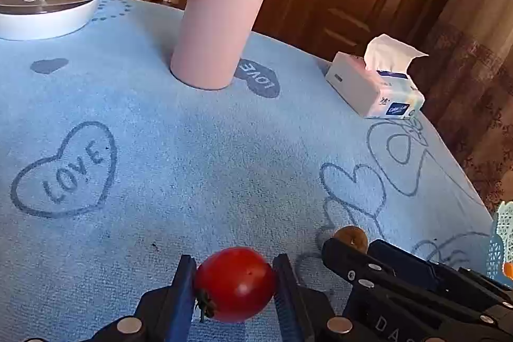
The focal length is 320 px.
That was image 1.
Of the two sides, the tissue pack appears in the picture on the right.
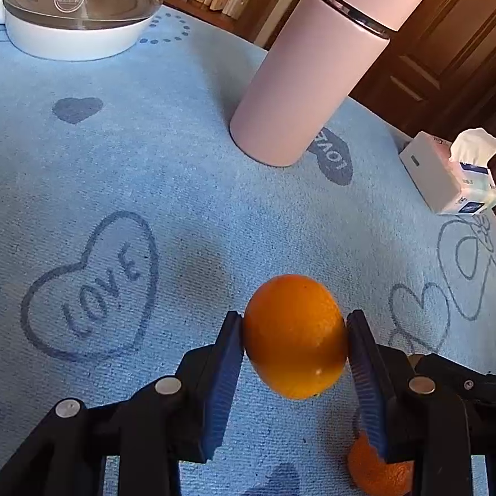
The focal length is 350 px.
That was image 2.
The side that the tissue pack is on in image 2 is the right.
